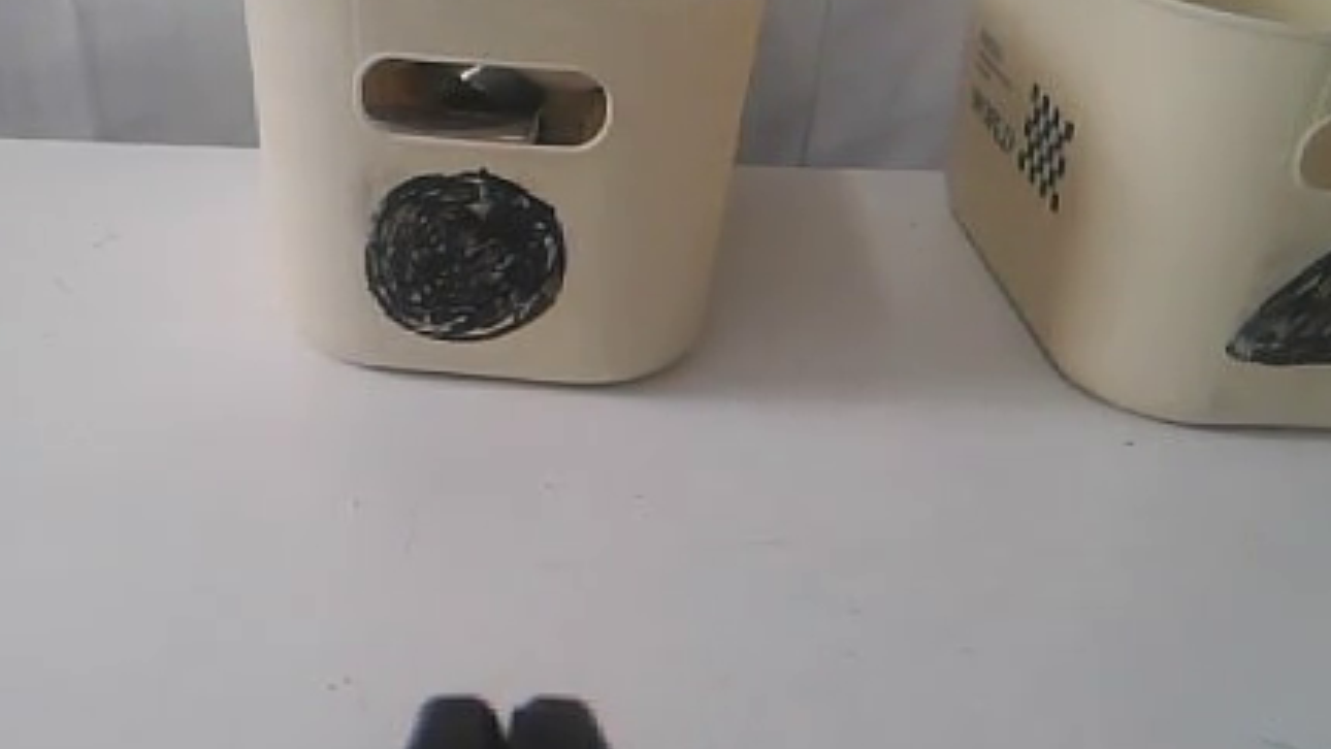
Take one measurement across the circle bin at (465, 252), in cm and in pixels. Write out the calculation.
Physical size ≈ 18.2 cm
Edges: (255, 86), (740, 115)
Size in pixels = √((740 − 255)² + (115 − 86)²) = 486 px
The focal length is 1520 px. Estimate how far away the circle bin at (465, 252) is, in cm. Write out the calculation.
Depth = focal length × physical size ÷ size in pixels = 1520 × 18.2 ÷ 486 = 56.9 cm
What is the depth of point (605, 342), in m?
0.578
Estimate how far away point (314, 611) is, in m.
0.461
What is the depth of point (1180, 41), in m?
0.526
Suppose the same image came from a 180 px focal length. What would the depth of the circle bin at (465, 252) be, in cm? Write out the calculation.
Depth = focal length × physical size ÷ size in pixels = 180 × 18.2 ÷ 486 = 6.7 cm
